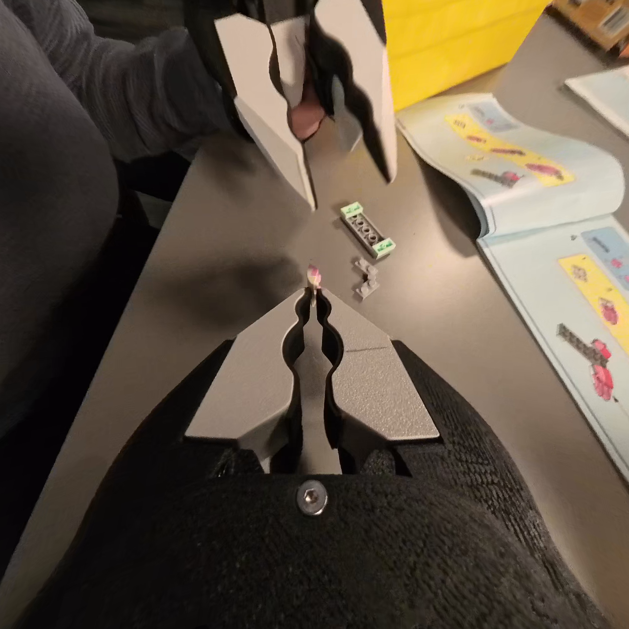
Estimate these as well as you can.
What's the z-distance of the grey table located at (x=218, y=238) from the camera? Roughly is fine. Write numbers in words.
One hundred ninety-three millimetres

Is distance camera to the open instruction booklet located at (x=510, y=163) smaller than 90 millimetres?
No

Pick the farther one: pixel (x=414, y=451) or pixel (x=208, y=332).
Pixel (x=208, y=332)

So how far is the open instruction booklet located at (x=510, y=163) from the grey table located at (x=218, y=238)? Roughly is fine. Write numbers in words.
Two hundred forty-one millimetres

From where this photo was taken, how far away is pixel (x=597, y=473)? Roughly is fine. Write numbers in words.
One hundred forty-one millimetres

